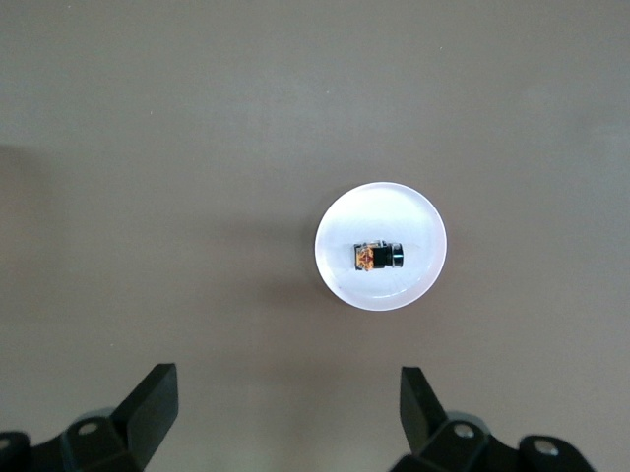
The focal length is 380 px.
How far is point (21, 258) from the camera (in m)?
0.552
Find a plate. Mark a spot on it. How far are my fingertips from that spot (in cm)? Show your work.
Where the fingertips would meet: pixel (292, 376), depth ≈ 16.4 cm
Plate: pixel (388, 211), depth ≈ 54.1 cm
Ahead = object depth − fingertip depth = 54.1 − 16.4 = 37.7 cm
Right of the fingertips ≈ 11.1 cm
Down from the fingertips ≈ -9.6 cm
Distance = √(ahead² + right² + down²) = √(37.7² + 11.1² + (-9.6)²) = 40.5 cm
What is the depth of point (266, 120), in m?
0.522
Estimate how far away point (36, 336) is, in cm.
57.5
